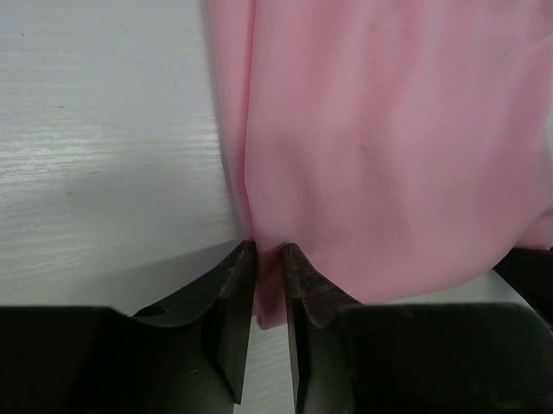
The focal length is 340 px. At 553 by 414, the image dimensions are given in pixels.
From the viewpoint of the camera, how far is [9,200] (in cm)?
11.3

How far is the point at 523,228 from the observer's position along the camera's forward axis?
19.2 cm

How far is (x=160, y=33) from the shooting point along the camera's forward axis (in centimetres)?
12.7

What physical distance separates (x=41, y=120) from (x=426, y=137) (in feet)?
0.55

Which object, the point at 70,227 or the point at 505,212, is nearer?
the point at 70,227

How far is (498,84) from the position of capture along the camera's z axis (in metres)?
0.19

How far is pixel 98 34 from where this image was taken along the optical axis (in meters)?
0.12

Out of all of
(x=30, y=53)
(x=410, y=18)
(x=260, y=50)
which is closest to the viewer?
(x=30, y=53)

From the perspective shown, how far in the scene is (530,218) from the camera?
19.2 centimetres

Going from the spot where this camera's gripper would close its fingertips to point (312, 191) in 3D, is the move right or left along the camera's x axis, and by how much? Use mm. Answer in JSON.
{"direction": "right", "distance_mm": 21}

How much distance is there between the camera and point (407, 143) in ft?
0.55

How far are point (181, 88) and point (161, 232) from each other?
5.7 cm

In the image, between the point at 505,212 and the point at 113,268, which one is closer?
the point at 113,268

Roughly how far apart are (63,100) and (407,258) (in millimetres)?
162

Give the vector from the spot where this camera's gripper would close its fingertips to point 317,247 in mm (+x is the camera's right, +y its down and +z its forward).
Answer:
(24, 0, 7)

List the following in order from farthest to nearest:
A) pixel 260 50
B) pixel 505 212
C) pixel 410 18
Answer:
pixel 505 212
pixel 410 18
pixel 260 50

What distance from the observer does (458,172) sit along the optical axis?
183mm

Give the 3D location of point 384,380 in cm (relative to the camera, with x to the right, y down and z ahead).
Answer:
(0.9, 1.5, 3.0)

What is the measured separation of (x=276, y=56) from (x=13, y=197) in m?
0.11

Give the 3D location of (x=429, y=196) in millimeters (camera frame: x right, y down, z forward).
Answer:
(78, -8, 176)

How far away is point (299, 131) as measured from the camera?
146 mm

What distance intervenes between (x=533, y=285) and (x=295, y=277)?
0.17 m

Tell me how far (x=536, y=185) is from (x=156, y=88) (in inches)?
8.20

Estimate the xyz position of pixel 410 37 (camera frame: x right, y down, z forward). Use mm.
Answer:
(63, -84, 161)

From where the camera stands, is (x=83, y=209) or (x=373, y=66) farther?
(x=373, y=66)

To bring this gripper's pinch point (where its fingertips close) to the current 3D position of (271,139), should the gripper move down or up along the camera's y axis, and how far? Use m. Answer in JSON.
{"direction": "up", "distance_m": 0.047}

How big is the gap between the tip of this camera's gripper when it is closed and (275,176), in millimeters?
32
